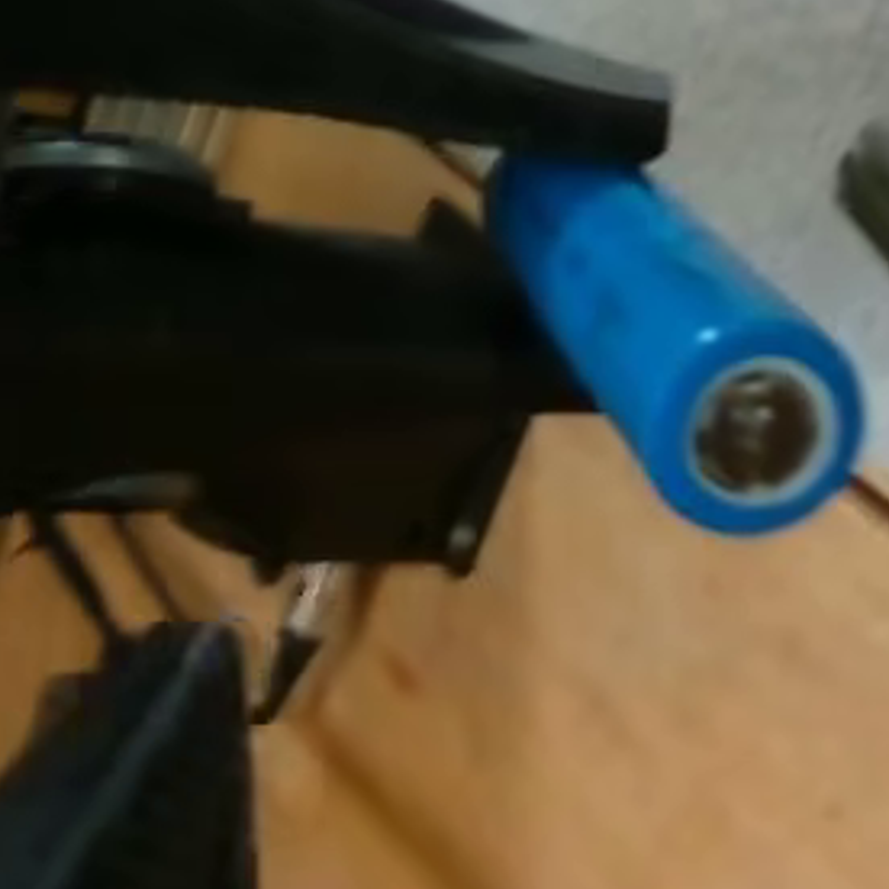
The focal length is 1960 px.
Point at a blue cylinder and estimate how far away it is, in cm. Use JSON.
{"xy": [732, 397], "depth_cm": 15.1}
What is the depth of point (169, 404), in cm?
18.8
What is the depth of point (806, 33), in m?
0.50
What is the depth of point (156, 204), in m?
0.21
